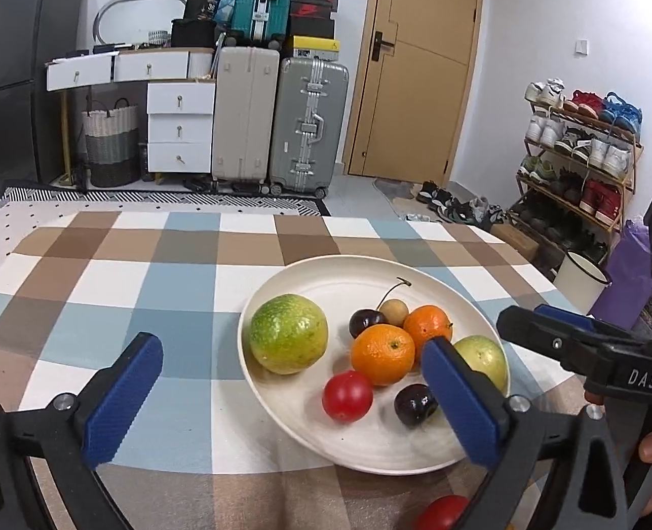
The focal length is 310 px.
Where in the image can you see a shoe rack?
[574, 161]

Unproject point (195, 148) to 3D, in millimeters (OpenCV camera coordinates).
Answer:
(-662, -598, 1414)

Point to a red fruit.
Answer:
(439,520)

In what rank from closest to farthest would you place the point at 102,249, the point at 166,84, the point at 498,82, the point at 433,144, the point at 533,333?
the point at 533,333
the point at 102,249
the point at 166,84
the point at 498,82
the point at 433,144

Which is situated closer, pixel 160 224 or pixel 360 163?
pixel 160 224

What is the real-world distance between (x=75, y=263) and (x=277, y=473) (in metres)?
0.261

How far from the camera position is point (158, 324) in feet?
0.673

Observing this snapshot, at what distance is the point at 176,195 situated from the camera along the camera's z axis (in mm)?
1440

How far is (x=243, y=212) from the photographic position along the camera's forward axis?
140.7 cm

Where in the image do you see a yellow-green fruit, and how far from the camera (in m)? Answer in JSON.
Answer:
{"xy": [485, 363], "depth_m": 0.166}

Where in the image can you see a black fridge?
(27, 74)

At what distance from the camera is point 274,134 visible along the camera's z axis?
1.464m

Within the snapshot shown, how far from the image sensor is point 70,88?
1.048 meters

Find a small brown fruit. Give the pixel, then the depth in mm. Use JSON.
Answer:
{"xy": [393, 311], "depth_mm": 229}

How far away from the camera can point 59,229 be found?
0.265 m

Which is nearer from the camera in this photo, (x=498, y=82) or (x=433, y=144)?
(x=498, y=82)

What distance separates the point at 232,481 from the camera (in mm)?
128

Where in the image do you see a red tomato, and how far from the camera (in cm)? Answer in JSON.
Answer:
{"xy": [346, 395], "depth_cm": 15.7}

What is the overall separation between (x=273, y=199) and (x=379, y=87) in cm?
113.8

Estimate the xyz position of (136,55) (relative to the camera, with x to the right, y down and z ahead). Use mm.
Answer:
(-888, -1007, 1034)

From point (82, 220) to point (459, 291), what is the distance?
1.479 ft

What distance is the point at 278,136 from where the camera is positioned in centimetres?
146.9

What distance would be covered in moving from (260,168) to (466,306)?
1.487 metres
